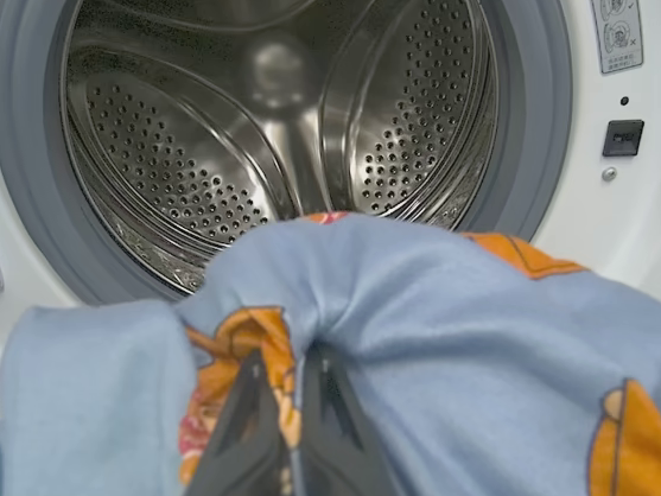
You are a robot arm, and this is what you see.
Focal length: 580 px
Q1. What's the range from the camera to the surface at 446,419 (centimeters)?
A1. roughly 8.7 cm

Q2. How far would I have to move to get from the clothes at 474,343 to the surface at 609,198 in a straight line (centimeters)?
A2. roughly 31.3 cm

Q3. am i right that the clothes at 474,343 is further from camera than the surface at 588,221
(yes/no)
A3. no

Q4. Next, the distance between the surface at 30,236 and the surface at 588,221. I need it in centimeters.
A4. roughly 33.6 cm

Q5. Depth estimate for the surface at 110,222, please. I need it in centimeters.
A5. roughly 35.8 cm

